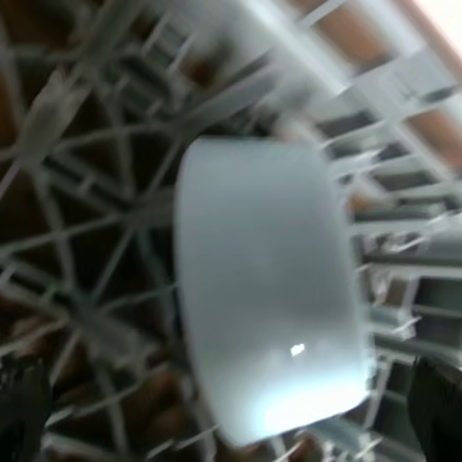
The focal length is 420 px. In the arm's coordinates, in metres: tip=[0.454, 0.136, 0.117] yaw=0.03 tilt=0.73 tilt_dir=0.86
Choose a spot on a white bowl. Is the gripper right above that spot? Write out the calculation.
White bowl: at (273, 309)
Going straight down, the gripper lands at: (97, 316)
Gap right in the image ≈ 0.026 m
Gap up in the image ≈ 0.012 m
Image right, in the arm's axes = (cos(yaw), sin(yaw)) = (cos(0.03), sin(0.03)) = (1.000, 0.030)
Image up, in the arm's axes = (-sin(yaw), cos(yaw)) = (-0.030, 1.000)
Move = gap right * image right + gap up * image up = 0.026 * (1.000, 0.030) + 0.012 * (-0.030, 1.000) = (0.026, 0.013) m
Goal = tip + move = (0.454, 0.136) + (0.026, 0.013) = (0.480, 0.149) m
Length of the move = sqrt(0.026^2 + 0.013^2) = 0.029 m
Lined up (within 0.02 m)? 0.029 >= 0.02, so no
